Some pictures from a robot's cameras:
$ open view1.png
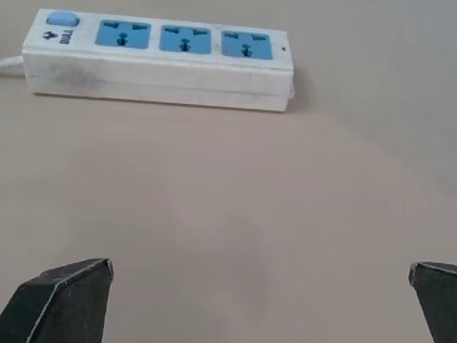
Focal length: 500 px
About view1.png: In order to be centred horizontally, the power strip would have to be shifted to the right.
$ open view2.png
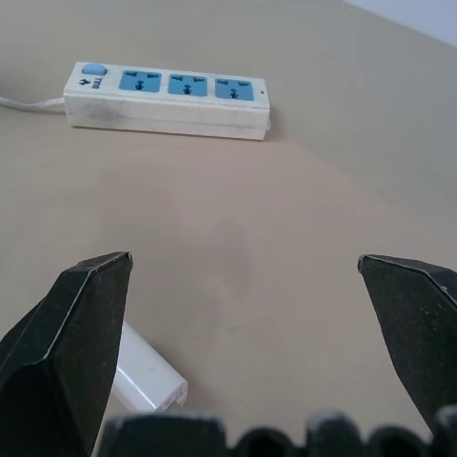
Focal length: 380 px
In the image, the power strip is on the left.
